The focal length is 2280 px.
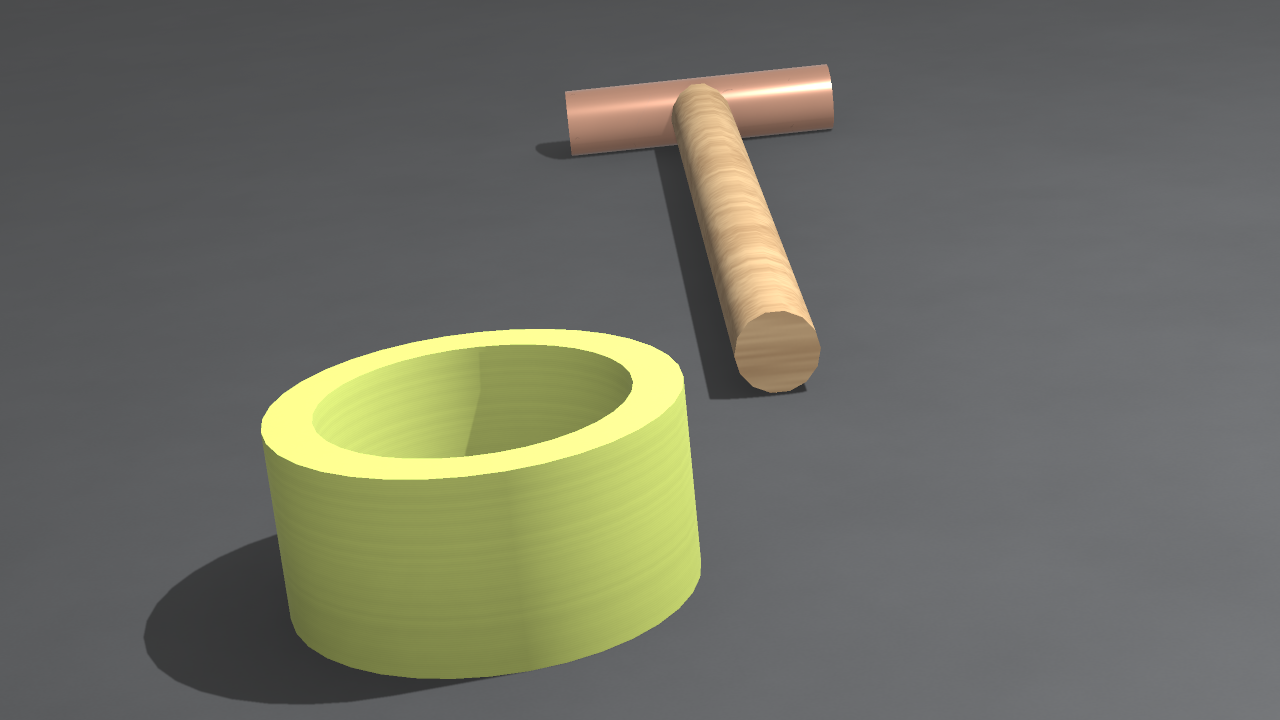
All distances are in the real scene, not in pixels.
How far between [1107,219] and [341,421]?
340 millimetres

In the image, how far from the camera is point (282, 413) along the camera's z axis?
53.9cm

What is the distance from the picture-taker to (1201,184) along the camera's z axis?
2.700 feet

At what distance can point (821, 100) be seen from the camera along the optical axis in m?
0.942

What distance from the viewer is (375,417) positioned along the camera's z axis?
56.6 centimetres

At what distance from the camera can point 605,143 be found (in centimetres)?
94.6

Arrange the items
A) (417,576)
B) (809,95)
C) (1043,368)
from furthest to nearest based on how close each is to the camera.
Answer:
(809,95) > (1043,368) > (417,576)

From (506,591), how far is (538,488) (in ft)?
0.081

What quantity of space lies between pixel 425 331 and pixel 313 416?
0.690 ft

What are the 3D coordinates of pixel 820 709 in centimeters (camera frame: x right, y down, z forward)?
(3.8, 7.3, 47.6)

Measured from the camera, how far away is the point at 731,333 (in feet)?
2.182

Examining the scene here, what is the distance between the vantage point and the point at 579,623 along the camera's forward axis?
19.96 inches

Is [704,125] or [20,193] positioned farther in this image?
[20,193]

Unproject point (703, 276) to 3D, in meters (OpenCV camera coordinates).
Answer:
(0.022, -0.028, 0.775)

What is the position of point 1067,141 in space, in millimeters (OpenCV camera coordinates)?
(169, -86, 899)

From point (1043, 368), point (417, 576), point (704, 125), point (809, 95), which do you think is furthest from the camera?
point (809, 95)

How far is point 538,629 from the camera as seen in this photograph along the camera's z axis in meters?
0.504

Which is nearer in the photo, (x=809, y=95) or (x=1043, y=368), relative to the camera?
(x=1043, y=368)

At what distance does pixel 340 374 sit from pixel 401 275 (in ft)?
0.823

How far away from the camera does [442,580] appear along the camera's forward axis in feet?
1.634

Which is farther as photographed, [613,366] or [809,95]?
[809,95]

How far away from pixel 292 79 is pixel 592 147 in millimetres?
277

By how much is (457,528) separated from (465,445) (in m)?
0.088
